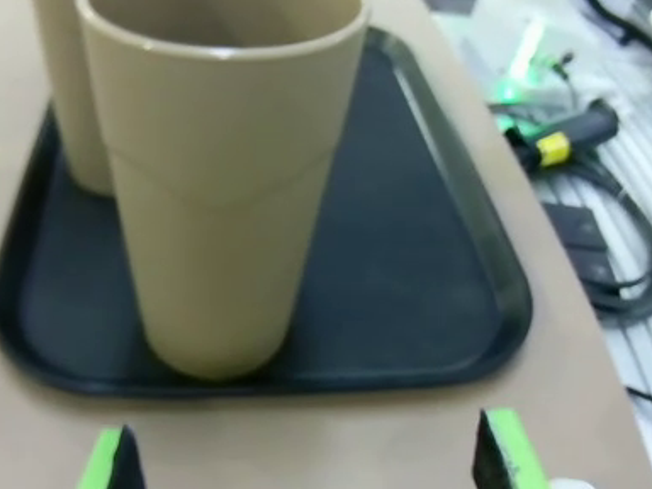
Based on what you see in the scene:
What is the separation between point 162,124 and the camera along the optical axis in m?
0.154

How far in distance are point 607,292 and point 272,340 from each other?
0.385 metres

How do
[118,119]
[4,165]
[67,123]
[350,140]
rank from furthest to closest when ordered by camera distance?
[350,140]
[4,165]
[67,123]
[118,119]

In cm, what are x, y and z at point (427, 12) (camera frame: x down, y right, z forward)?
(-21.8, 10.0, 55.5)

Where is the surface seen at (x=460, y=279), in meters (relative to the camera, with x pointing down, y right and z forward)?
(0.018, 0.071, 0.320)

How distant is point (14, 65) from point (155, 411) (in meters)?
0.311

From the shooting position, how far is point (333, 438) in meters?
0.250

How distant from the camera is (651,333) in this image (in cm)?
51.5

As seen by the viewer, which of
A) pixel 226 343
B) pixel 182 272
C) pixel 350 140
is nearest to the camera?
pixel 182 272

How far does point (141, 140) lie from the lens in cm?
16.0

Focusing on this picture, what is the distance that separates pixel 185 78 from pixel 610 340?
0.473m

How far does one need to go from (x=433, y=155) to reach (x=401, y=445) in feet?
0.664

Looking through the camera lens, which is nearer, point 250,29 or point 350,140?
point 250,29

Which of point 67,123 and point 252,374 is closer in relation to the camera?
point 252,374

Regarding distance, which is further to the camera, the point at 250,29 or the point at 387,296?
the point at 387,296

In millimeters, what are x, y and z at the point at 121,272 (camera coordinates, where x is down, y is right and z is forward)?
(14, -100, 290)

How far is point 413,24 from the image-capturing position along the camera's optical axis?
529 millimetres

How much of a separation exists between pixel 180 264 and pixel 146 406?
0.273ft

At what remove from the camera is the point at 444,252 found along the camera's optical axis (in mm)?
331

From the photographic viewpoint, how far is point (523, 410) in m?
0.272

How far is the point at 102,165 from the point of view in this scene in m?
0.307

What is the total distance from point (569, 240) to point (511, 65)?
0.931 ft

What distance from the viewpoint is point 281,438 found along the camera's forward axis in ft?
0.806
